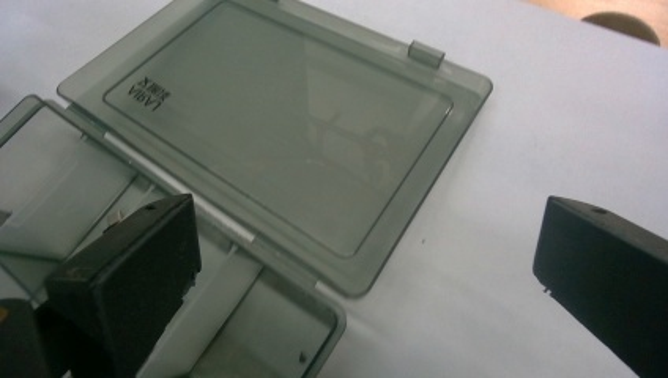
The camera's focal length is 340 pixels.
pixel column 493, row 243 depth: 16.3 cm
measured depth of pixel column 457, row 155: 18.0 cm
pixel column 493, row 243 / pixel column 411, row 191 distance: 4.6 cm
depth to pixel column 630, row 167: 16.7 cm
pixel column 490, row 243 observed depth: 16.3 cm
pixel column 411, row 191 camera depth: 17.6 cm
